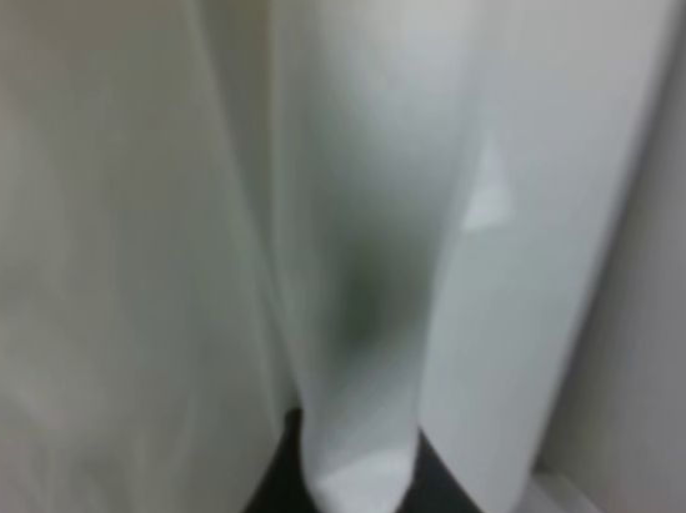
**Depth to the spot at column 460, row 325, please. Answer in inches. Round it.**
Approximately 15 in

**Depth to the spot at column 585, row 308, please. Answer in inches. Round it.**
Approximately 18 in

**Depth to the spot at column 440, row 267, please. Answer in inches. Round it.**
Approximately 14 in

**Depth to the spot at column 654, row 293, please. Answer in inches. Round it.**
Approximately 17 in

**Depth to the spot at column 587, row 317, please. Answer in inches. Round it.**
Approximately 18 in

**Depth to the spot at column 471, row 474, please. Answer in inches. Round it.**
Approximately 19 in

